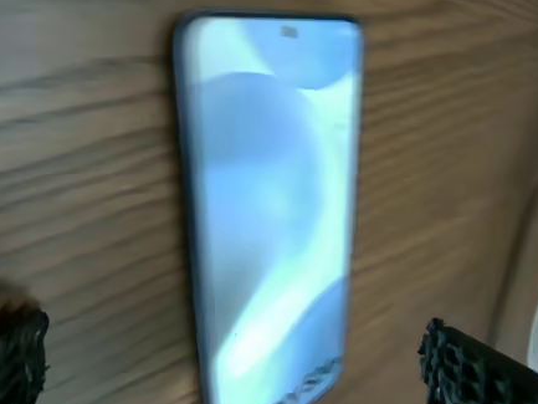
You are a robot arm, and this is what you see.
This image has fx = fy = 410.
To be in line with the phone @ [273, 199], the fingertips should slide 13 mm right.
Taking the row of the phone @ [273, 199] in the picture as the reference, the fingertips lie below it.
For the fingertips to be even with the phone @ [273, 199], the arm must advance 46 mm.
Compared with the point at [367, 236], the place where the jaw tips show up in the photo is lower.
